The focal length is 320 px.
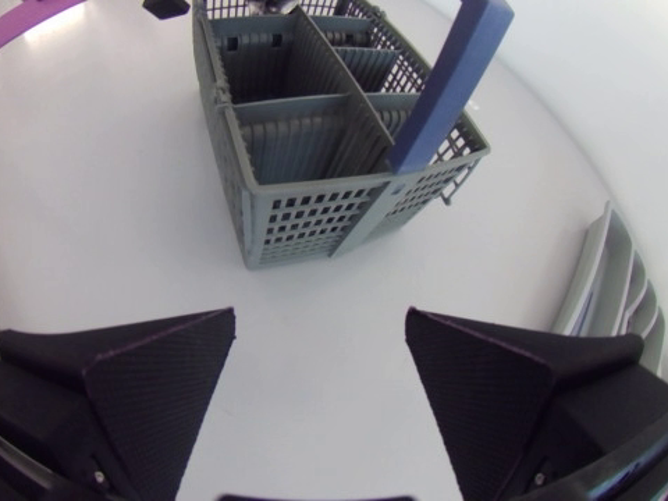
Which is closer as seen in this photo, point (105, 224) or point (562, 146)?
point (105, 224)

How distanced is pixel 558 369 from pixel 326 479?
0.209m

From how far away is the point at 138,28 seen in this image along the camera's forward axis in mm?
292

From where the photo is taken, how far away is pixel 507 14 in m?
0.074

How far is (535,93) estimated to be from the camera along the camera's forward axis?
0.517 metres

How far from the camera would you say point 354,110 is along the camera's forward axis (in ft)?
0.578

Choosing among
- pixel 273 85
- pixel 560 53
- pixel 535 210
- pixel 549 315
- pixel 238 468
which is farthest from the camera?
pixel 560 53

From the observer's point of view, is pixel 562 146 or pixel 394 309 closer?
pixel 394 309

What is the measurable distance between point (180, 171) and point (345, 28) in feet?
0.614

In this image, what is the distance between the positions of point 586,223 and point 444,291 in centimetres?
34.9

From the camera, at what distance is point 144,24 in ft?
0.977

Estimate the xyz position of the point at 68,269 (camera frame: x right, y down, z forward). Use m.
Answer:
(-0.205, 0.018, 0.182)

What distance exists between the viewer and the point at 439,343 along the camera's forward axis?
8.2 centimetres

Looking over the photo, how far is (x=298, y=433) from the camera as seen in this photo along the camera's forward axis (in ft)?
0.635

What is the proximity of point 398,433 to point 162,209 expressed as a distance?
0.834 ft

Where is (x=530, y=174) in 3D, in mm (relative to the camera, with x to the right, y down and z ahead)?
(284, -105, 382)

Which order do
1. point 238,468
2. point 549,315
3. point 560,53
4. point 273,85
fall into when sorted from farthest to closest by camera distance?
point 560,53 → point 549,315 → point 273,85 → point 238,468

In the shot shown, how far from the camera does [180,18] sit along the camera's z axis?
1.040 ft

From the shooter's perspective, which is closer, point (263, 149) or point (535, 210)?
point (263, 149)

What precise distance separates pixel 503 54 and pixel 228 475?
0.805 metres

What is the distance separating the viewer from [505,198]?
0.342 m

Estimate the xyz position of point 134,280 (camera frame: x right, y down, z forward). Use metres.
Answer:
(-0.146, 0.024, 0.198)

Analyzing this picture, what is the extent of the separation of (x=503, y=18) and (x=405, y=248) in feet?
0.694
